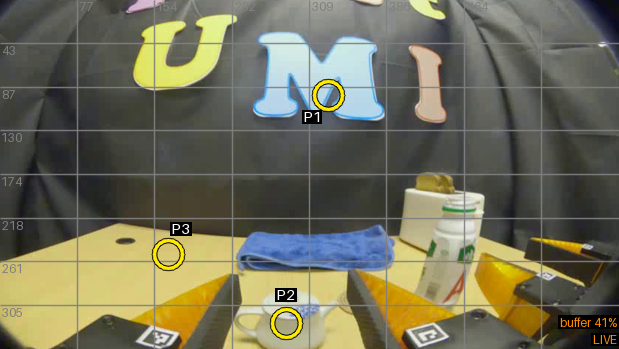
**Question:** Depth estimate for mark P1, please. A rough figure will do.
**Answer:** around 27 inches

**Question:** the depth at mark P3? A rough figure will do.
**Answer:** around 19 inches

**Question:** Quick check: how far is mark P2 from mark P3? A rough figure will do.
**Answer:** around 16 inches

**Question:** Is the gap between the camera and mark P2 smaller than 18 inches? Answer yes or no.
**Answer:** yes

